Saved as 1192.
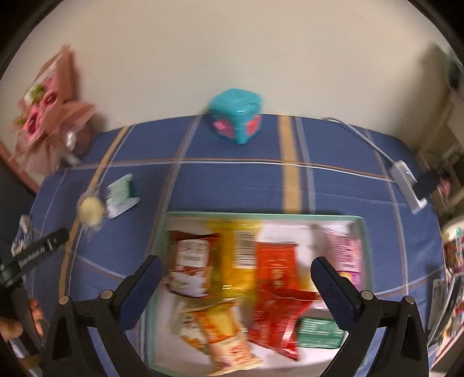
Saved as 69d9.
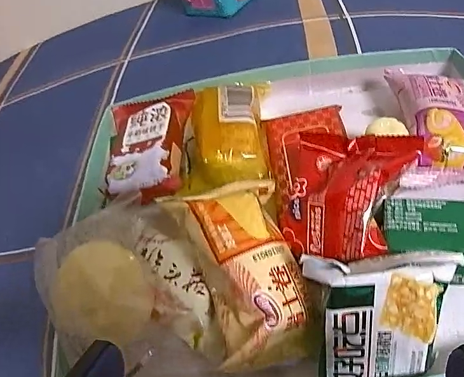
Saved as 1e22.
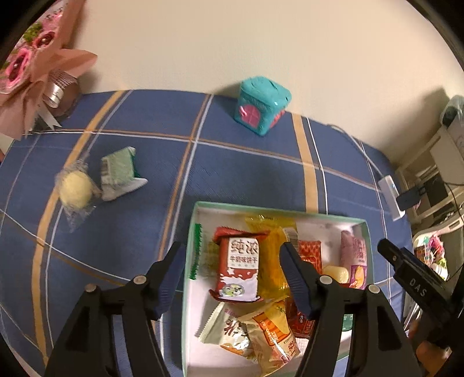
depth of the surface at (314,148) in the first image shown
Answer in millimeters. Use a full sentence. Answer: The distance between the lens and the surface at (314,148) in the first image shown is 316 mm.
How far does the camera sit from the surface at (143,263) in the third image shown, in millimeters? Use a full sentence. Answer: In camera coordinates, the surface at (143,263) in the third image shown has a depth of 190 mm.
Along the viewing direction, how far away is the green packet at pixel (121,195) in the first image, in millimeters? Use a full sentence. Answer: Looking through the camera, the green packet at pixel (121,195) in the first image is about 268 mm away.
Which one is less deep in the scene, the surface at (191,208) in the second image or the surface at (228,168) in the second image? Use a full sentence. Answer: Depth-wise, of the surface at (191,208) in the second image and the surface at (228,168) in the second image, the nearer is the surface at (191,208) in the second image.
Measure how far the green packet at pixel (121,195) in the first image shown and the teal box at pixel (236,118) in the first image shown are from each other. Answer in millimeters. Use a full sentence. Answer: The Euclidean distance from the green packet at pixel (121,195) in the first image shown to the teal box at pixel (236,118) in the first image shown measures 239 mm.
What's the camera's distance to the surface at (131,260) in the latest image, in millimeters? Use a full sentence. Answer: The surface at (131,260) in the latest image lies at roughly 187 mm from the camera.
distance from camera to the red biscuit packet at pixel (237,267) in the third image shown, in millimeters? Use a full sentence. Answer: The distance between the lens and the red biscuit packet at pixel (237,267) in the third image shown is 164 mm.
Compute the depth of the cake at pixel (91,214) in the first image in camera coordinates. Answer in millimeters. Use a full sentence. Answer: In camera coordinates, the cake at pixel (91,214) in the first image has a depth of 250 mm.
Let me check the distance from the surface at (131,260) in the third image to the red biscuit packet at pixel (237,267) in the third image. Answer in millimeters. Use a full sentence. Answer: The actual distance between the surface at (131,260) in the third image and the red biscuit packet at pixel (237,267) in the third image is close to 132 mm.
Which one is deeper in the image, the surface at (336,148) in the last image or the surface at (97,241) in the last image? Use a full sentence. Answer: Of the surface at (97,241) in the last image and the surface at (336,148) in the last image, the one sitting further away is the surface at (336,148) in the last image.
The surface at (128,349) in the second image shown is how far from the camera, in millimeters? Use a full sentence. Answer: The surface at (128,349) in the second image shown is at a depth of 173 mm.
